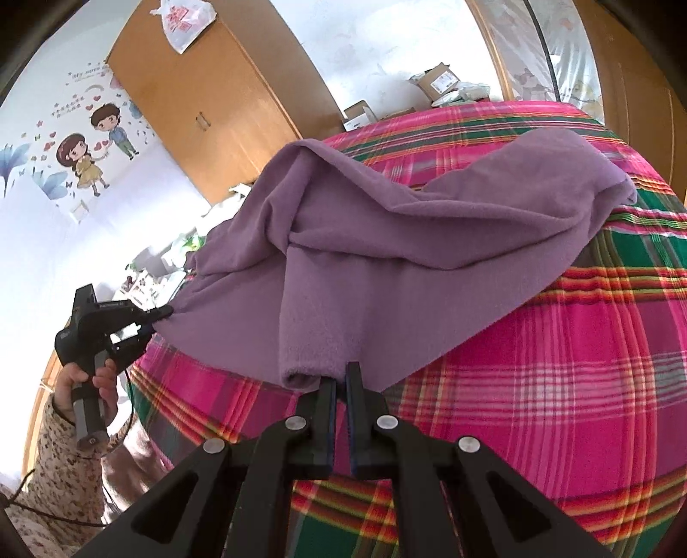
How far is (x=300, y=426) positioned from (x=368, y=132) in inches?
24.52

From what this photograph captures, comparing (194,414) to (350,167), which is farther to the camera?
(194,414)

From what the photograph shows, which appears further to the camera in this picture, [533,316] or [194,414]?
[194,414]

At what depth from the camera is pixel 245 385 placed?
0.204m

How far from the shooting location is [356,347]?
0.149 m

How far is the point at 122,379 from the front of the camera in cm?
63.2

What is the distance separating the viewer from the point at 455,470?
59 mm

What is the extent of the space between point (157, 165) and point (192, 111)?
434 millimetres

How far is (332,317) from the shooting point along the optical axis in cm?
15.2

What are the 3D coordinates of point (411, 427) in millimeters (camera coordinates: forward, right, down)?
(74, 22, 40)

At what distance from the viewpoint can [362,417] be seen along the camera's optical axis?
0.082m

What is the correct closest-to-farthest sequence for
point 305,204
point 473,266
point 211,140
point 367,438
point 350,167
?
point 367,438 < point 473,266 < point 350,167 < point 305,204 < point 211,140

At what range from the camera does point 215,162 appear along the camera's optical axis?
117.9cm

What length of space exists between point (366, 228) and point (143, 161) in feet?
5.383

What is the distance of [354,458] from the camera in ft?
0.219

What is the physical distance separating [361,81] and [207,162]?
0.983 metres

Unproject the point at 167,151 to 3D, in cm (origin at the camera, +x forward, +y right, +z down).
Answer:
(116.6, -106.5, -91.7)

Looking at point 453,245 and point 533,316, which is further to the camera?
point 453,245

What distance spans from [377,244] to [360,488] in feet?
0.496

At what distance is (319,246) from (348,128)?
4.710 feet

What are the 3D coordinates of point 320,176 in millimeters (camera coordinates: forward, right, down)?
(199, -17, -102)

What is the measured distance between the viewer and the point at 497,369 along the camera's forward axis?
0.121 metres

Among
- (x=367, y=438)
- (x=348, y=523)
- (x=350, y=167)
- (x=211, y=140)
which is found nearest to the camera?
(x=367, y=438)
